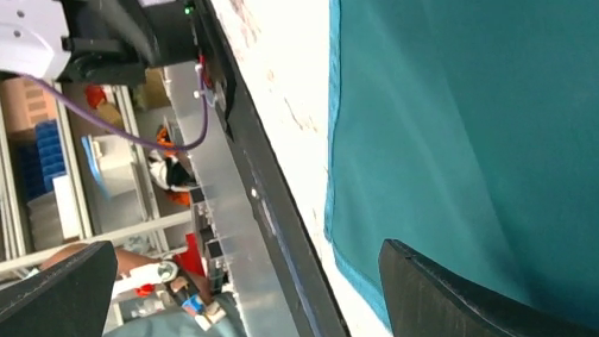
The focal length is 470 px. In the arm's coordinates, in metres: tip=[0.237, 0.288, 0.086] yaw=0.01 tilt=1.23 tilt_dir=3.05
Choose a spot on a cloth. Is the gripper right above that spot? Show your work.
Cloth: pixel (487, 19)
Where the gripper would land: (438, 194)
Error right in the image ~ -0.002 m
Error up in the image ~ 0.064 m
Image right, in the arm's axes = (cos(yaw), sin(yaw)) = (cos(0.01), sin(0.01)) = (1.000, 0.010)
Image up, in the arm's axes = (-sin(yaw), cos(yaw)) = (-0.010, 1.000)
Move = error right * image right + error up * image up = -0.002 * (1.000, 0.010) + 0.064 * (-0.010, 1.000) = (-0.003, 0.064) m
Goal = tip + move = (0.237, 0.288) + (-0.003, 0.064) = (0.234, 0.352) m
Length of the move = sqrt((-0.003)**2 + 0.064**2) = 0.064 m
Lined up (within 0.02 m)? 0.064 >= 0.02, so no
